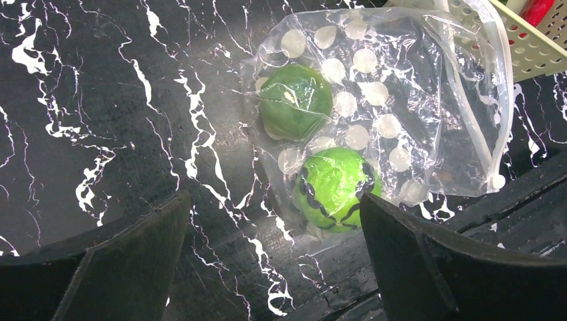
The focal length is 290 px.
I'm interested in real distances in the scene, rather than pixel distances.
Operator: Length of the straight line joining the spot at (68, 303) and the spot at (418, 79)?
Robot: Best guess: 38.2 cm.
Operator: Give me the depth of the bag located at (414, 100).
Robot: Its depth is about 34.8 cm.
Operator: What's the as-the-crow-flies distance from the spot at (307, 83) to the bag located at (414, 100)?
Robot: About 16.0 cm.
